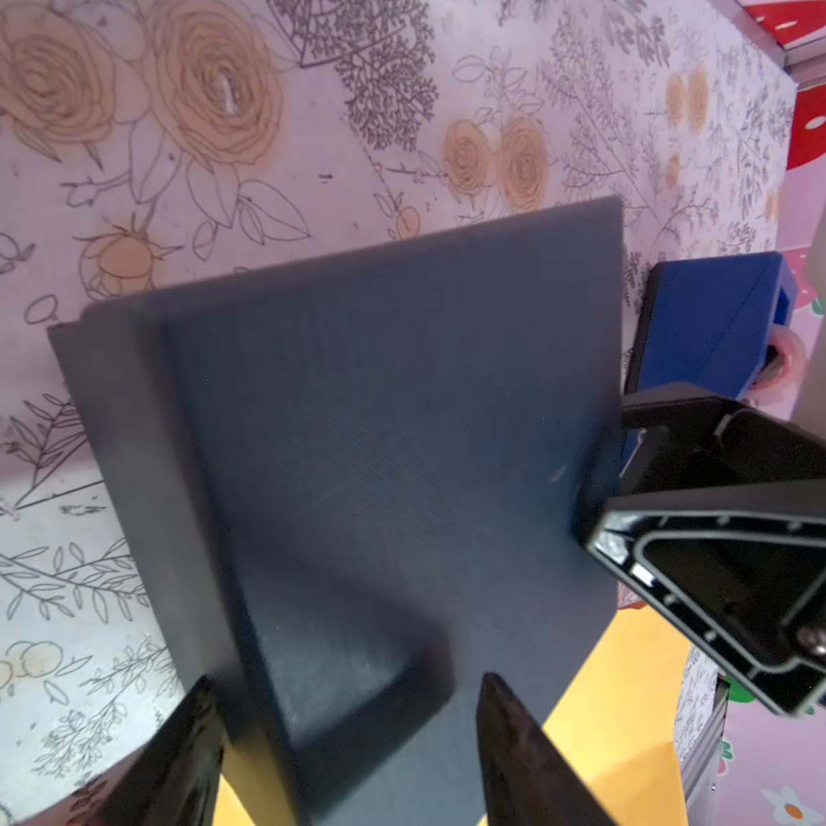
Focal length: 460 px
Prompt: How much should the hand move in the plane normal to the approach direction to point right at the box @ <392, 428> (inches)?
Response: 0.3 inches to the right / 2.0 inches up.

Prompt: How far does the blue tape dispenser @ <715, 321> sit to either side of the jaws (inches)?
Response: 8.8 inches to the right.

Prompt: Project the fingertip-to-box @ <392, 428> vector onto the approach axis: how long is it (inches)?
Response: 0.5 inches.

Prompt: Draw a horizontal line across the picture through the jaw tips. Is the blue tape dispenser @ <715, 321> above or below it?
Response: Above.

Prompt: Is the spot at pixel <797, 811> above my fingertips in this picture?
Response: No.

